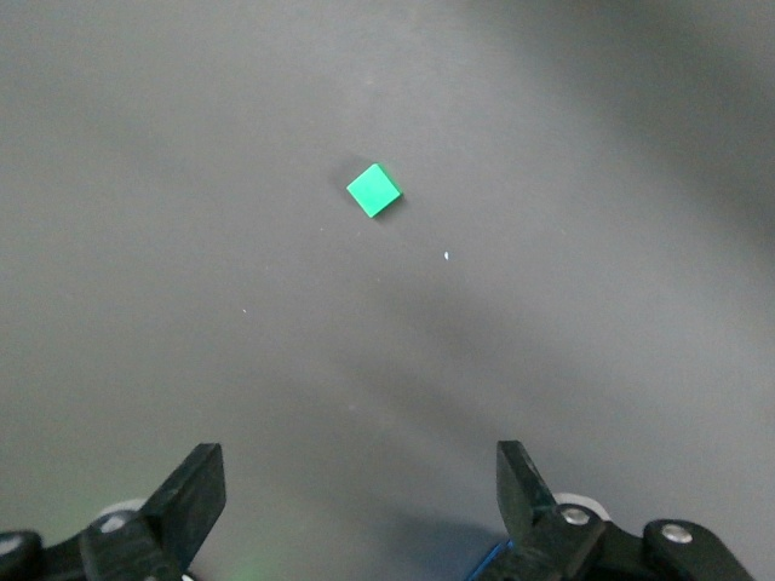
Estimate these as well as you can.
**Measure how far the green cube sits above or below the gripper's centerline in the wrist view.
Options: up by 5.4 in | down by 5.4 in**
up by 5.4 in

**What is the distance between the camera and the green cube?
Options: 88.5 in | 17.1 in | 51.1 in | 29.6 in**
17.1 in

